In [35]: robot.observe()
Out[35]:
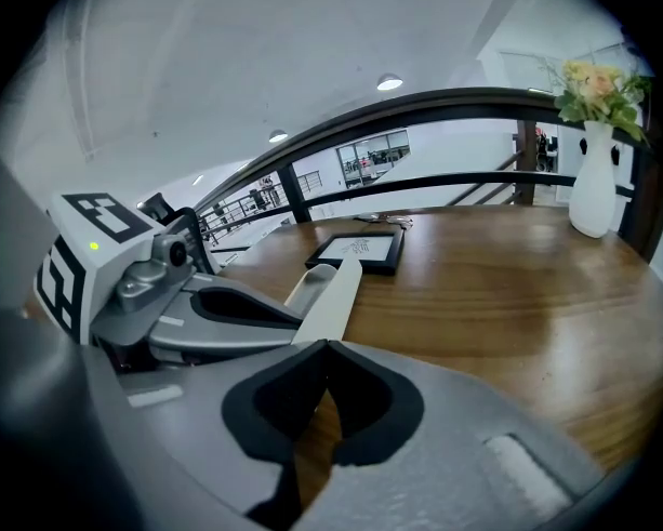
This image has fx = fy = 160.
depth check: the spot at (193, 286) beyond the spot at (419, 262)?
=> nope
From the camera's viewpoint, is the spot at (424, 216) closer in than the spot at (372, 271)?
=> nope
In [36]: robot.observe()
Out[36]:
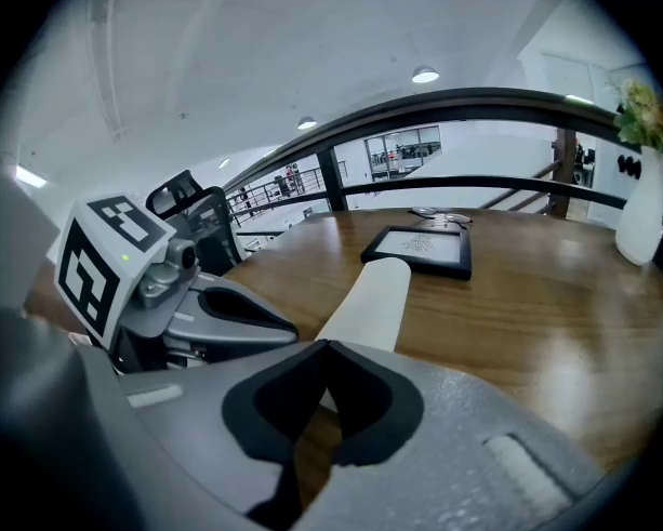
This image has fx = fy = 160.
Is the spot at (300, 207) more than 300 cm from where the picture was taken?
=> yep
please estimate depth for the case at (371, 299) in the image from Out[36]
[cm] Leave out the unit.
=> 16.1
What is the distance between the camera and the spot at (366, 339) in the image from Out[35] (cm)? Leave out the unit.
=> 14.4
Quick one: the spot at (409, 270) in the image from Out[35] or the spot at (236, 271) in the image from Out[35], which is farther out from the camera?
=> spot at (236, 271) in the image from Out[35]
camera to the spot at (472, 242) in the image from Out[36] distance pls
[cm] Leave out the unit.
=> 20.8
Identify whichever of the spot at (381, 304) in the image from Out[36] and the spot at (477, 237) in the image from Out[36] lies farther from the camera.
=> spot at (477, 237) in the image from Out[36]
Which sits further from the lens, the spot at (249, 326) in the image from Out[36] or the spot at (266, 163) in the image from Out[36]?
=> spot at (266, 163) in the image from Out[36]
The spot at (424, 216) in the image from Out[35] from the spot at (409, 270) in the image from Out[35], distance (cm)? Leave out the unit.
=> 19.1
